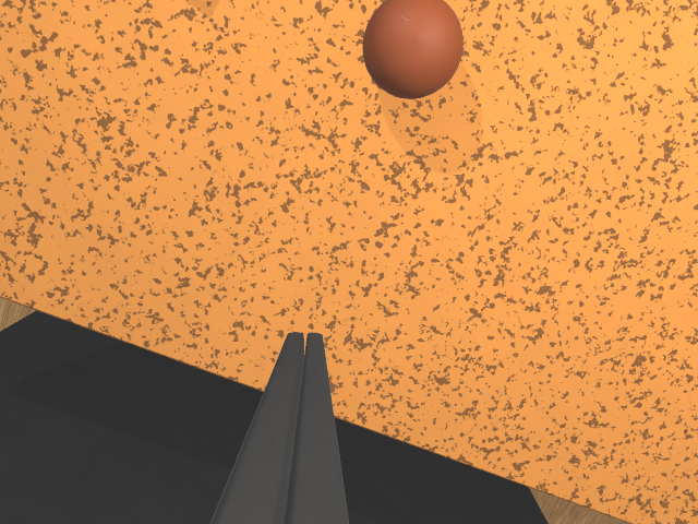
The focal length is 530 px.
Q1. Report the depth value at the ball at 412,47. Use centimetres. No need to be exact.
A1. 27 cm

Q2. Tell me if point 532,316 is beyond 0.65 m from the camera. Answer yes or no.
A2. no

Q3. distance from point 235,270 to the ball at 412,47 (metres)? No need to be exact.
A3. 0.18 m

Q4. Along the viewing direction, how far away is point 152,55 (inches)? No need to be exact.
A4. 13 in

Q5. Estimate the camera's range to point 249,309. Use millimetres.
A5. 364 mm

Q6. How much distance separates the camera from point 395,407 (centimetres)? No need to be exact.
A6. 38 cm

